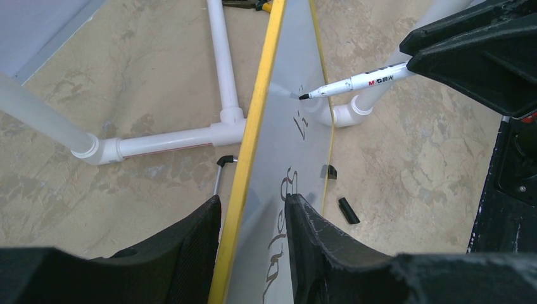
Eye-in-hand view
Q: What's the approach distance from the fingertips to the marker? Roughly is fine.
A: 69 mm
Q: Along the approach vector, what's the offset from the TCP to the whiteboard at (291, 158)? Roughly is fine.
A: 42 mm
Q: To get my fingers lined up with the marker, which way and how far do I move sideways? Roughly is fine.
A: Right 83 mm
Q: left shift needed to align gripper with the whiteboard at (291, 158)? Answer yes or no.
A: No
